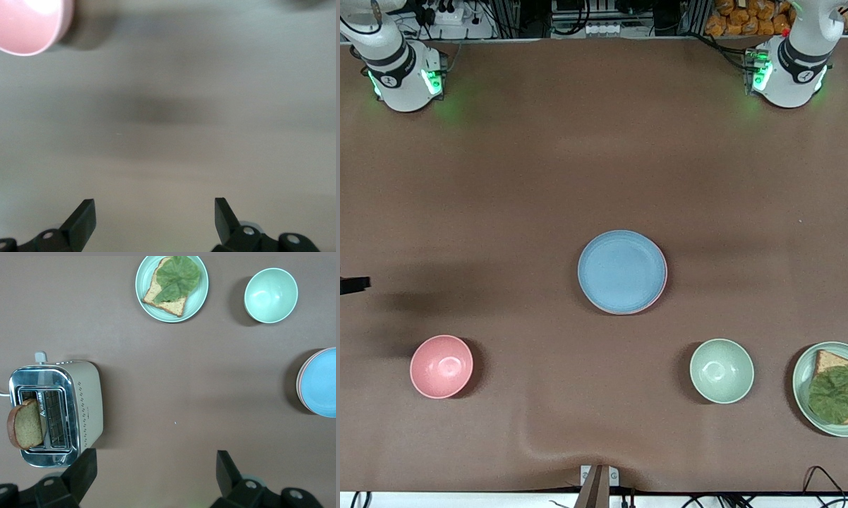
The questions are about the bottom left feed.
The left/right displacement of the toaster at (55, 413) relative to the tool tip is 27 centimeters left.
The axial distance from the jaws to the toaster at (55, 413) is 33 centimeters.
